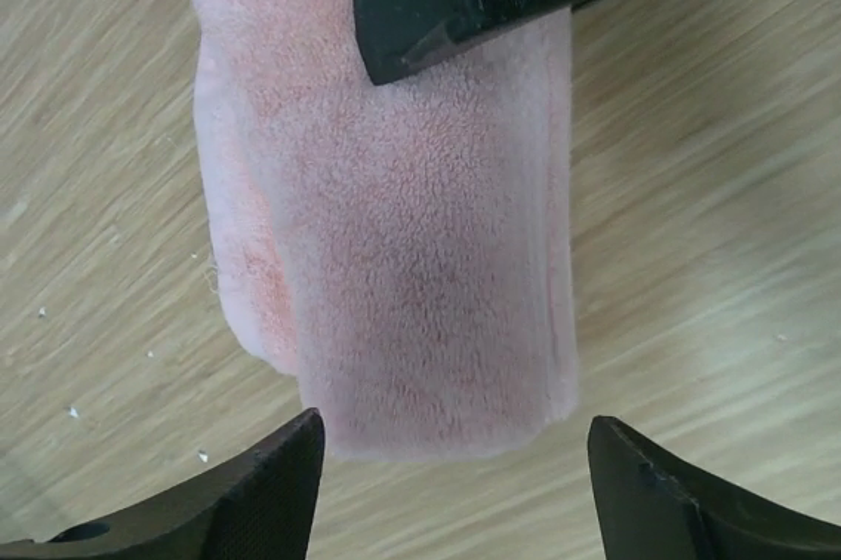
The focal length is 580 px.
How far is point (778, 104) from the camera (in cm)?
17.2
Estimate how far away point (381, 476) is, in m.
0.253
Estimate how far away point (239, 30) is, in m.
0.157
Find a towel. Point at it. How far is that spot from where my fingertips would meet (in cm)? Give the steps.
Where the fingertips would meet: pixel (462, 430), depth ≈ 14.9 cm
Towel: pixel (390, 221), depth ≈ 15.5 cm
Ahead = object depth − fingertip depth = 15.5 − 14.9 = 0.6 cm
Right of the fingertips ≈ -1.9 cm
Down from the fingertips ≈ -5.5 cm
Total distance = √(ahead² + right² + down²) = √(0.6² + (-1.9)² + (-5.5)²) = 5.8 cm
